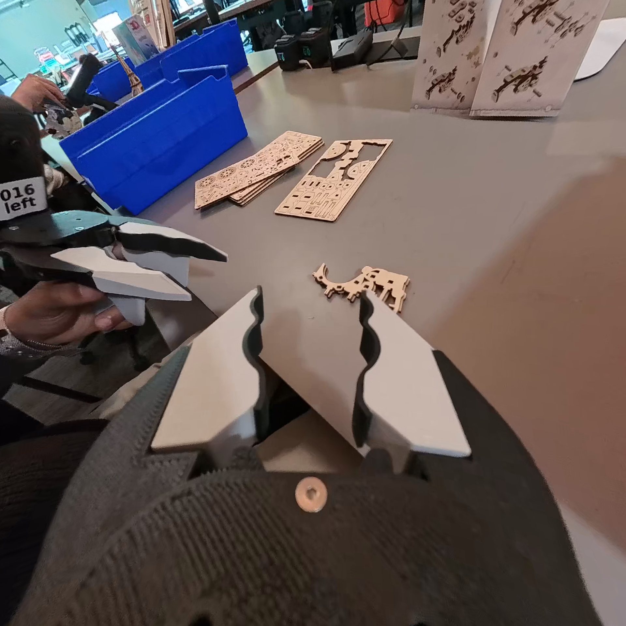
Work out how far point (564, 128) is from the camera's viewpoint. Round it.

11 inches

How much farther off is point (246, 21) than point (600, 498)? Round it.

81 inches

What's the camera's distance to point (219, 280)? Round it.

12 inches

